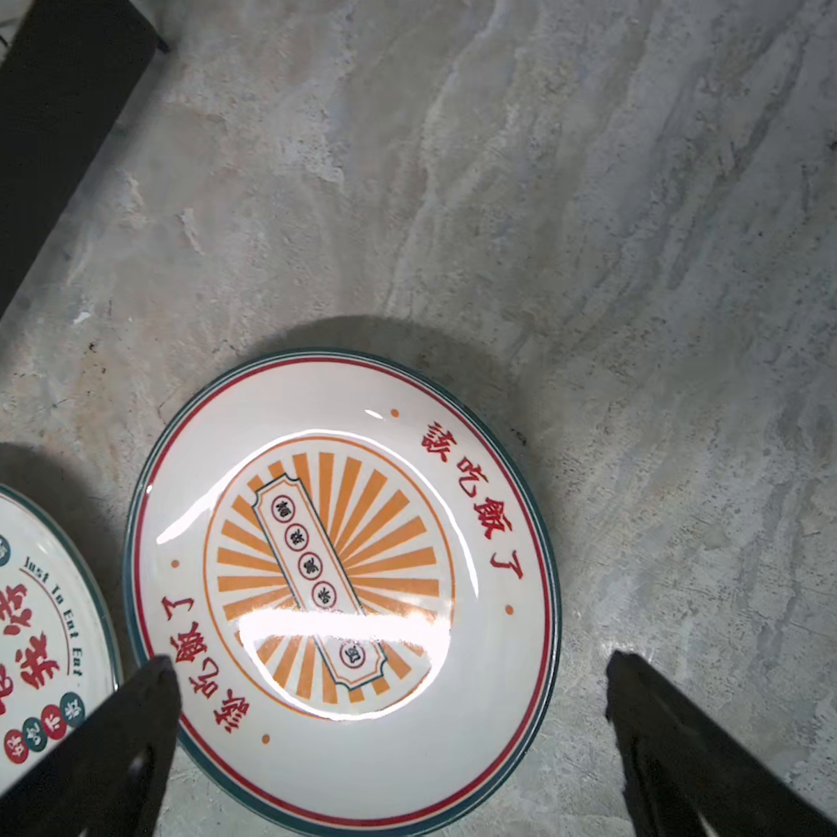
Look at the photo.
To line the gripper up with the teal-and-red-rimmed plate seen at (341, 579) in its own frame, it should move 2.2 centimetres left and 7.8 centimetres down.
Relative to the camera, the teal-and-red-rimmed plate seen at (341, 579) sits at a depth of 22.5 centimetres.
